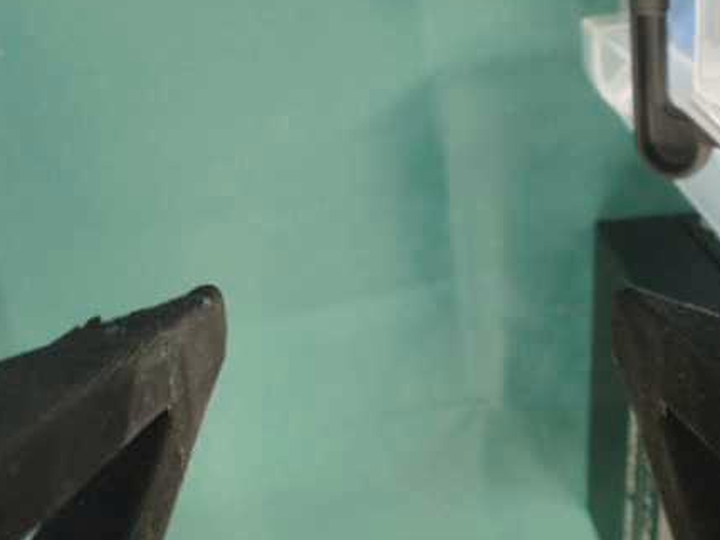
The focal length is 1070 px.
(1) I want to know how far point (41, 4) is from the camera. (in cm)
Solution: 34.4 cm
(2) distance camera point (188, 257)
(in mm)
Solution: 389 mm
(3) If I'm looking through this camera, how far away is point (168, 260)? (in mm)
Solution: 389 mm
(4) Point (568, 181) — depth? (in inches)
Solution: 15.4 in
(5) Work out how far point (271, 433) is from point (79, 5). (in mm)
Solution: 180 mm
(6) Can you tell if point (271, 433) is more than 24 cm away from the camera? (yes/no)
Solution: yes
